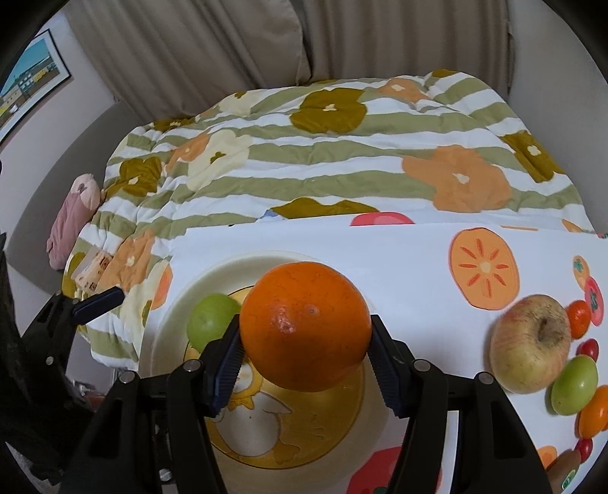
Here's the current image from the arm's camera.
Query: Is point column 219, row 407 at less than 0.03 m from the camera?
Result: No
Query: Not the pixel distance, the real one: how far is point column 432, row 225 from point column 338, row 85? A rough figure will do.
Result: My estimate is 90 cm.
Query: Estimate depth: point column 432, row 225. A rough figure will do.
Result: Looks like 20 cm.
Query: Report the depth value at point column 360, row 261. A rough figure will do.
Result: 20 cm, roughly.
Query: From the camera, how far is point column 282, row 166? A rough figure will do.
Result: The camera is 59 cm from point column 282, row 166.
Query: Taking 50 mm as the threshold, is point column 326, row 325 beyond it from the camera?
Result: Yes
